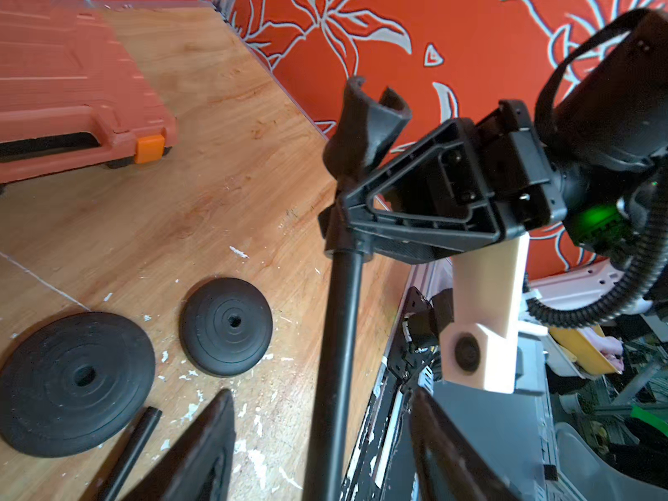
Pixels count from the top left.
From the black rod at (339, 347) to point (92, 130) it is 0.38 meters.
From point (104, 484) to point (365, 379) it is 0.33 meters.
From where the picture was taken, the clip at (367, 121) is about 0.14 meters away.
Between the black rod at (339, 347) and point (79, 395), the greater distance from the camera belongs to point (79, 395).
Out of point (353, 186) and point (365, 379), closest to the camera is point (353, 186).
Taking depth into account, the clip at (367, 121) and point (353, 186) are 0.03 meters apart.
As the crow flies, point (475, 316) to point (79, 395) is 0.32 meters.
The depth at point (92, 130) is 0.31 meters.
